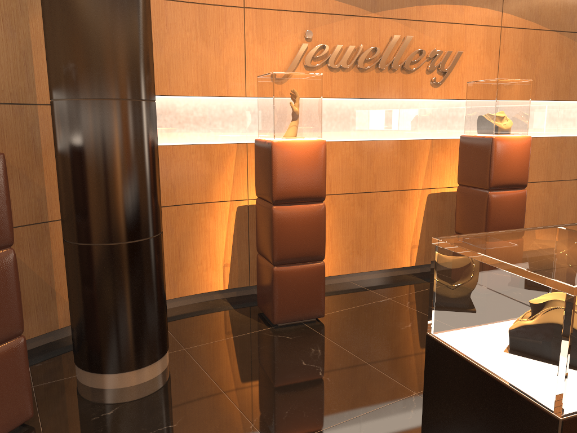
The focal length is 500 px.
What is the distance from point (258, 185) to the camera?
4.09 metres

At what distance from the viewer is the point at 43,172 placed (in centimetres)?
356

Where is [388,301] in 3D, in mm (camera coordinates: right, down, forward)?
(926, 785, 4624)

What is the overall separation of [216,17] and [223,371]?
284 centimetres

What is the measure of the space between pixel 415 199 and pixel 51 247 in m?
3.46

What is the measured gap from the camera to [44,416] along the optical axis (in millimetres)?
2847

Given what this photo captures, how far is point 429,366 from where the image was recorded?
1903 millimetres

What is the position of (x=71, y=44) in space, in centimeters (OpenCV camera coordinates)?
(-119, -94, 275)

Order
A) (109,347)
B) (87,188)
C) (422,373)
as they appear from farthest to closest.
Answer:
(422,373) → (109,347) → (87,188)

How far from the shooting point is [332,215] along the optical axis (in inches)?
194

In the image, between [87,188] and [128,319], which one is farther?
[128,319]

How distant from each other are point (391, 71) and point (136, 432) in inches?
151

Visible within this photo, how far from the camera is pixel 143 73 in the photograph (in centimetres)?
295

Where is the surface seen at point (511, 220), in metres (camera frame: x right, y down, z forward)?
(2.09, 0.04, 4.67)

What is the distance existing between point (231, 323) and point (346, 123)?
7.13ft

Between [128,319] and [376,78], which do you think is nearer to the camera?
[128,319]

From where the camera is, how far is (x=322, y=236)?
13.2 ft

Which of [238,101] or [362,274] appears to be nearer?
[238,101]

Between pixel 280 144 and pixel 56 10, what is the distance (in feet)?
5.55

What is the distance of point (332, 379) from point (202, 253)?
179 cm

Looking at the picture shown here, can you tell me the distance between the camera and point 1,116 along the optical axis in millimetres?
3299

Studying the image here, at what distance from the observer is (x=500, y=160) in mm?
4503

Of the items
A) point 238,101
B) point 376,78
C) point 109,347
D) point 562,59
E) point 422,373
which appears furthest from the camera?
point 562,59
